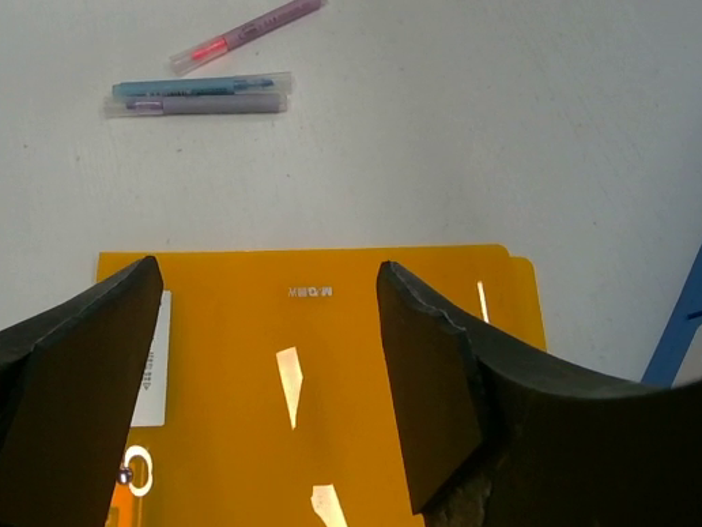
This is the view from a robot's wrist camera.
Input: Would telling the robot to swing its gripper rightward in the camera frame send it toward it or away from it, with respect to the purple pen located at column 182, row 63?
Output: away from it
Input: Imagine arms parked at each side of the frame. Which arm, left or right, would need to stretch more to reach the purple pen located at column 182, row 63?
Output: right
